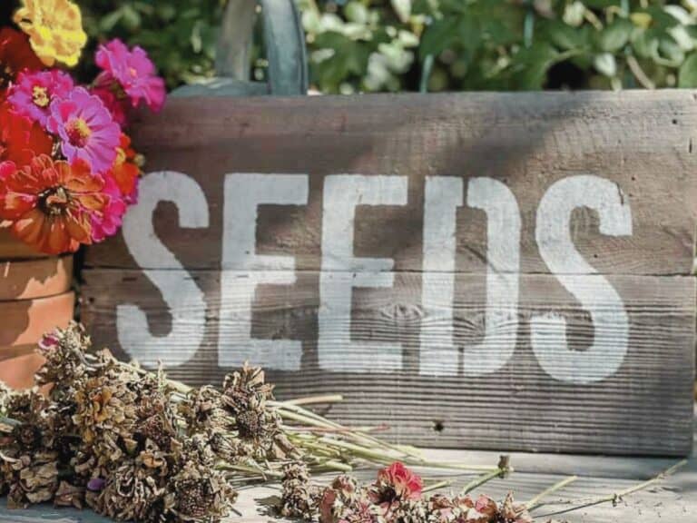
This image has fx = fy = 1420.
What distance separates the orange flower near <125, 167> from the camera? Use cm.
102.0 cm
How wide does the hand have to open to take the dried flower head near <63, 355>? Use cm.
4.3 cm
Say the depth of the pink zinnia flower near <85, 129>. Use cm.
96.5 cm
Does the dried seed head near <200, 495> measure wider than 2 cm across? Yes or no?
yes
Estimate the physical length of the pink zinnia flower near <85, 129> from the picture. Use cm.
5.6 cm
